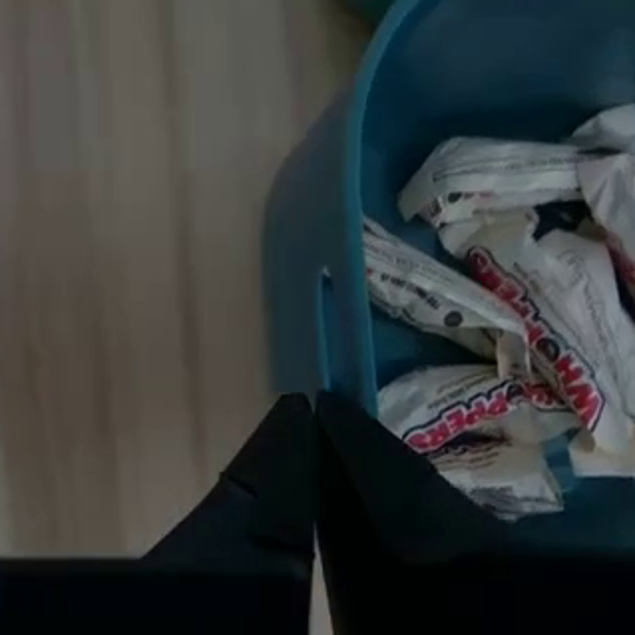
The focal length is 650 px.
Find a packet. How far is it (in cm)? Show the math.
Position in the image: (423, 293)
Edge pixels: (425, 331), (458, 274)
Apparent span = √((458 − 425)² + (331 − 274)²) = 66 px
Real span ≈ 1.7 cm
Depth = focal length × real span ÷ apparent span = 650 × 1.7 ÷ 66 = 16.7 cm
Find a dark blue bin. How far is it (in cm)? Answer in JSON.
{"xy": [534, 36], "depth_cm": 14.0}
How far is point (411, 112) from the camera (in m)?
0.166
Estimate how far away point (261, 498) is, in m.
0.069
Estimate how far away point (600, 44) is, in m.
0.147
